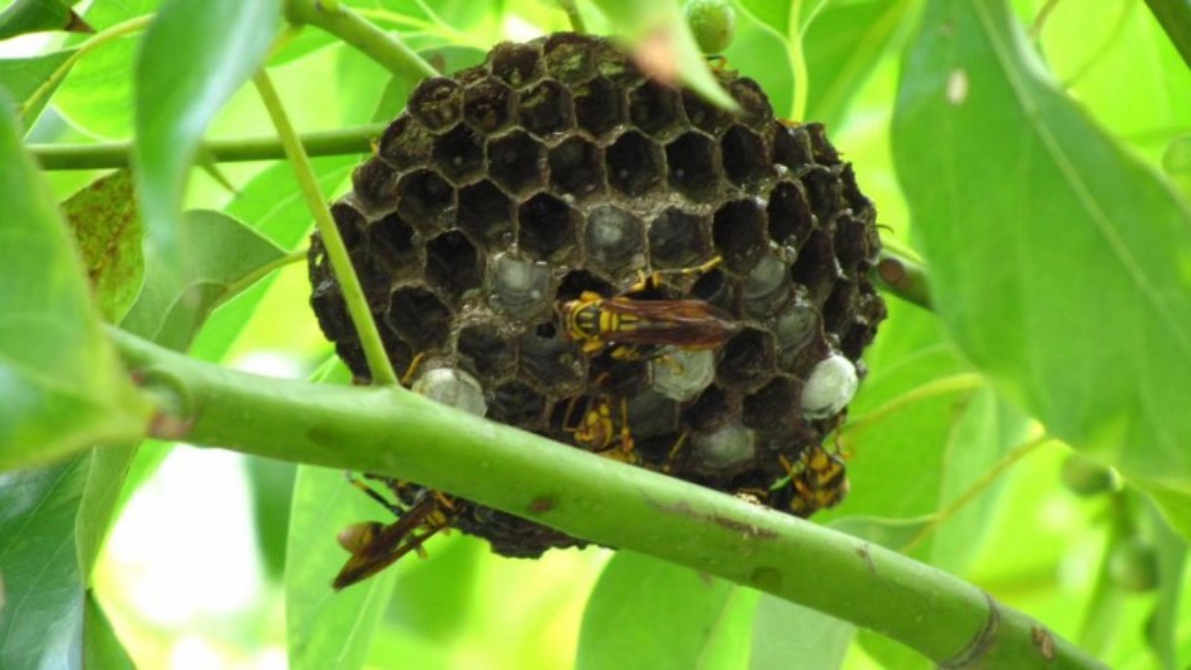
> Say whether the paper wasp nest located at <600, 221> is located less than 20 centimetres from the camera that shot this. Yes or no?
No.
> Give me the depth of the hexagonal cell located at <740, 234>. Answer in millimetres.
296 millimetres.
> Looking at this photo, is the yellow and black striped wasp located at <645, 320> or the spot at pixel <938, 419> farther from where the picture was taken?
The spot at pixel <938, 419>.
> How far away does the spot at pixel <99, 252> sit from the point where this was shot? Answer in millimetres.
323 millimetres.
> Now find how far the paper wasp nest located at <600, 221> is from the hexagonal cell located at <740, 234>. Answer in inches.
0.6 inches.
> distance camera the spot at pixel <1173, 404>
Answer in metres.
0.252 metres.
